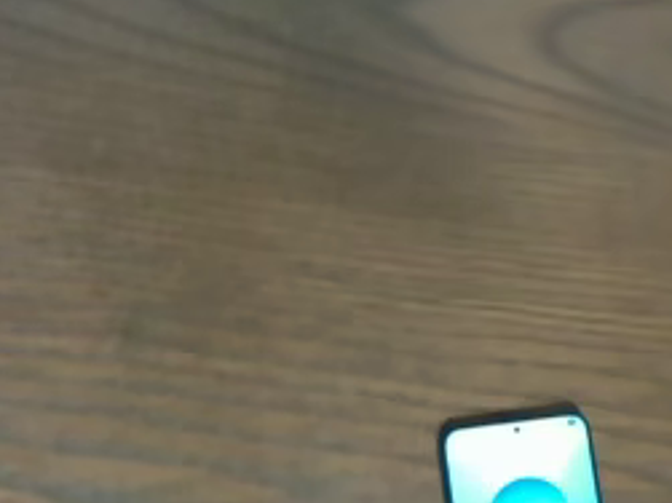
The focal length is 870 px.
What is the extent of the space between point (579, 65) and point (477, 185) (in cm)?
10.1

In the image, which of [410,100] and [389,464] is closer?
[389,464]

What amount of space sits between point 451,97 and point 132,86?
0.151 meters

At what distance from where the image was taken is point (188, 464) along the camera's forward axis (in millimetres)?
378

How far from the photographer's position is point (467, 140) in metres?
0.449

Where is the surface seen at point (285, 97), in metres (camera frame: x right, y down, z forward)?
(-0.021, -0.073, 0.437)

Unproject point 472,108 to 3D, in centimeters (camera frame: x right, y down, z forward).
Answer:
(7.2, -7.4, 45.5)

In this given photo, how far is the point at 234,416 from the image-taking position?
0.387 metres

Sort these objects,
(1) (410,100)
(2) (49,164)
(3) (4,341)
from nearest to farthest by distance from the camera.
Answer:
1. (3) (4,341)
2. (2) (49,164)
3. (1) (410,100)

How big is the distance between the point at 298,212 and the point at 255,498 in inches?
5.15

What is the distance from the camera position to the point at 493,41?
47.0 centimetres

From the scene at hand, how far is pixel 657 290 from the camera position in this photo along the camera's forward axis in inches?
17.48

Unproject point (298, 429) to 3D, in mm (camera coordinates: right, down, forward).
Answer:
(-15, 78, 389)

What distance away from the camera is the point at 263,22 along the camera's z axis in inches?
17.58

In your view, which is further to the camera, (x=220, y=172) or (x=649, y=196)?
(x=649, y=196)

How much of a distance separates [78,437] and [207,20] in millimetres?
200

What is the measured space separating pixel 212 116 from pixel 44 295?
0.109m

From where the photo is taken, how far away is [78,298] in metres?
0.392

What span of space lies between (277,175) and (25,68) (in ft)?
0.369

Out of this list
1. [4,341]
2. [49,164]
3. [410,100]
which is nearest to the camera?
[4,341]

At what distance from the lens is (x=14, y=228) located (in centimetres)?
39.6

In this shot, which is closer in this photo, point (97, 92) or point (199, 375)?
point (199, 375)

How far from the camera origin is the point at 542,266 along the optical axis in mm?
436
